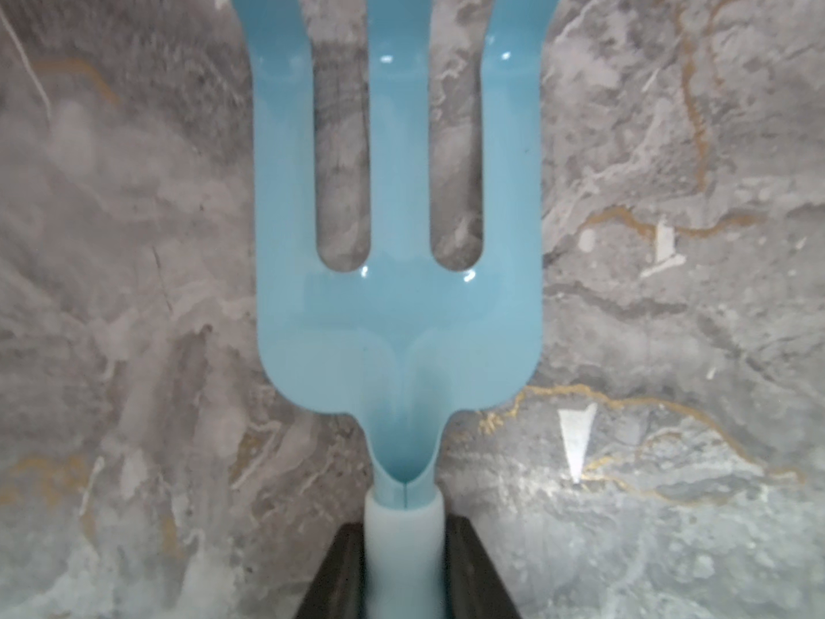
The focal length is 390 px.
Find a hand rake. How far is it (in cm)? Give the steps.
Pixel: (401, 320)
Edges: (257, 307), (542, 307)
Span in pixels = 542 - 257 = 285 px
Actual span ≈ 6.6 cm
Depth = focal length * actual span / span in pixels = 390 * 6.6 / 285 = 9.0 cm
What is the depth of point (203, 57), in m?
0.084
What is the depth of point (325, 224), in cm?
8.8
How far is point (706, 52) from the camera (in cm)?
8.9
